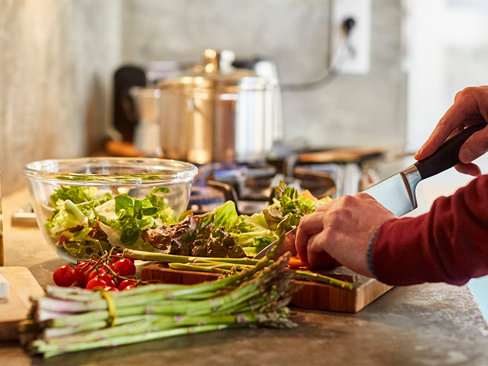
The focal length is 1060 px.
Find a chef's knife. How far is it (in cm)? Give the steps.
Position in the image: (410, 178)
Endpoints: (254, 258), (484, 125)
Size in pixels = √((484 - 254)² + (258 - 125)²) = 266 px
Real size ≈ 31.4 cm
Depth = focal length · real size / size in pixels = 1060 · 31.4 / 266 = 125.1 cm
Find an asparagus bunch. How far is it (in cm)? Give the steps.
Position in the image: (159, 310)
Endpoints: (20, 329), (295, 290)
Size in pixels = √((295 - 20)² + (329 - 290)²) = 278 px
Real size ≈ 28.2 cm
Depth = focal length · real size / size in pixels = 1060 · 28.2 / 278 = 107.5 cm
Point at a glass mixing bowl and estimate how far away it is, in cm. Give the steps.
Position in the image: (105, 182)
Endpoints: (30, 195), (196, 174)
Size in pixels = √((196 - 30)² + (195 - 174)²) = 167 px
Real size ≈ 21.9 cm
Depth = focal length · real size / size in pixels = 1060 · 21.9 / 167 = 139.0 cm
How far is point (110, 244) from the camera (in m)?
1.33
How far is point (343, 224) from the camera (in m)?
1.15
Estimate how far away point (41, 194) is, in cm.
135.5
